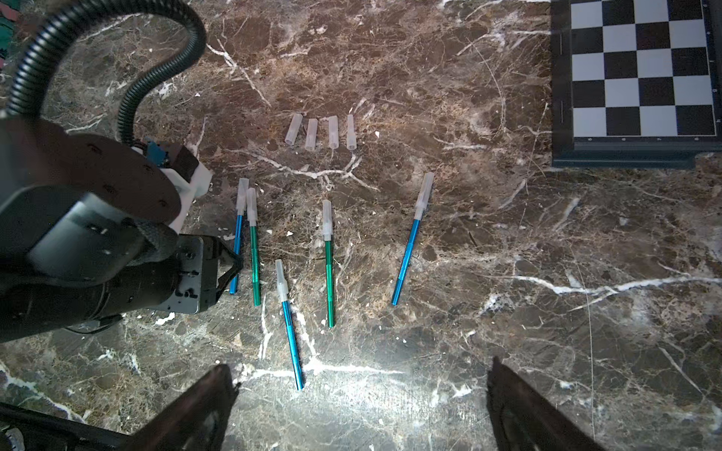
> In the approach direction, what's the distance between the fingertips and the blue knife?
15 cm
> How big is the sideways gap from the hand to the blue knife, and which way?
8 cm to the left
